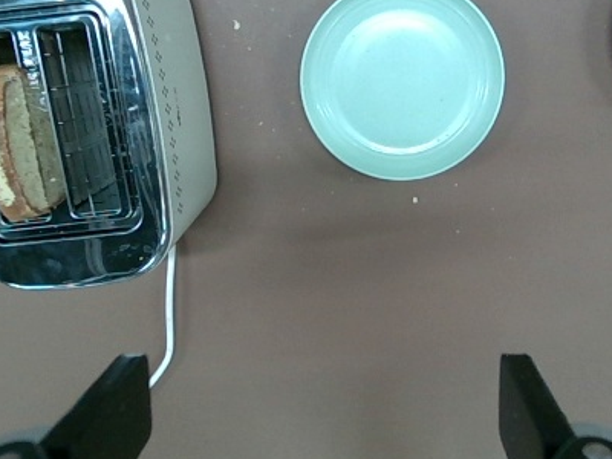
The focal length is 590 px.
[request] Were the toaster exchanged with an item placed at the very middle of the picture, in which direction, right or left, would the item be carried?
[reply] left
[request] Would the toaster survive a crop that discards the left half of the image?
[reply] no
